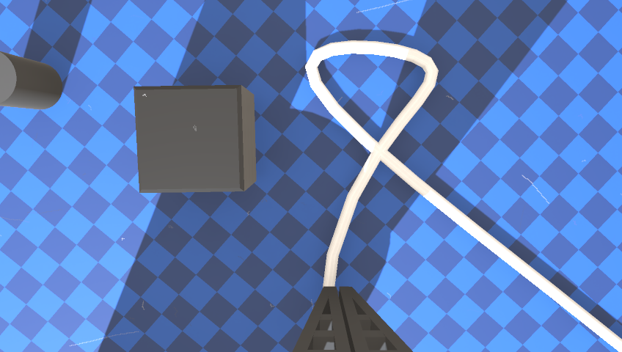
You're trying to reach the cap. Move left or right? Reply in plain English. Answer: Looks like left.
How far does the cap lie from the point of view of this shot? Reply in plain English. Answer: It's roughly 13 cm from the lens.
How close are the fingertips to the block, distance-wise? Reply in plain English. Answer: 7 cm in a straight line.
